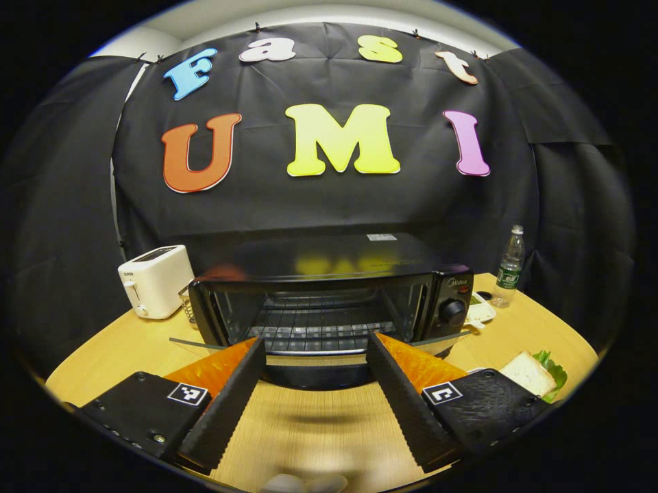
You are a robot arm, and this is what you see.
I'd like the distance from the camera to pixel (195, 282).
approximately 20.4 cm
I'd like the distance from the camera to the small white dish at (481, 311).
approximately 36.3 cm
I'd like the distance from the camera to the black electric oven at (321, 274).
approximately 21.8 cm
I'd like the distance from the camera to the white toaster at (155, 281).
approximately 36.3 cm
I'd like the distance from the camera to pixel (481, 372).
approximately 6.8 cm
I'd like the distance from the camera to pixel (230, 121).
approximately 53.3 cm
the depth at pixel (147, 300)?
approximately 34.8 cm
